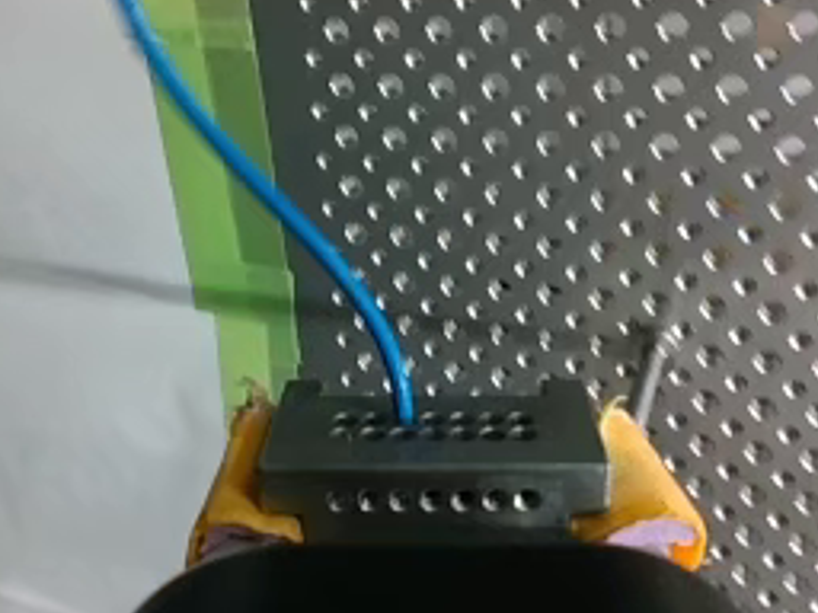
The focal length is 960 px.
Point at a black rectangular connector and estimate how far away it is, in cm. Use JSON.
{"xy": [439, 445], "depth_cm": 11.4}
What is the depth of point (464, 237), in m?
0.372
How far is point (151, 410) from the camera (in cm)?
47.7
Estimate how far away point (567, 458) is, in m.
0.110
